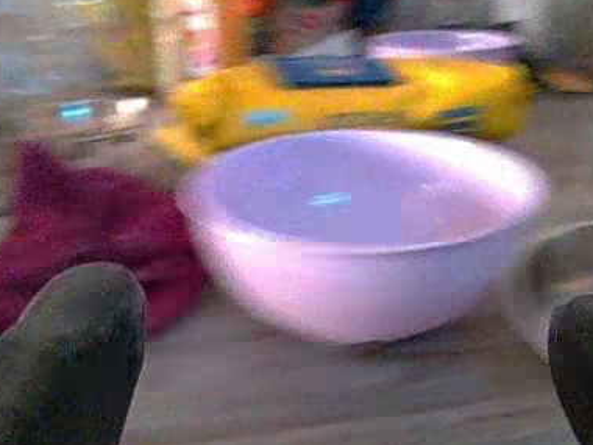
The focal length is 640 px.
### camera-to-surface at (x=487, y=430) minus camera-to-surface at (x=582, y=320), in inches? Round it.
4

### Camera-wise, the surface at (x=390, y=261) or the surface at (x=33, y=217), which is closer?
surface at (x=390, y=261)

### What is the distance between the camera and the surface at (x=131, y=348), in inches? Round it.
4

### What's the distance to the surface at (x=436, y=286) from the camera position, in inches? Round it.
8

### What is the distance between the camera and the surface at (x=161, y=292), in inches? Round it.
10

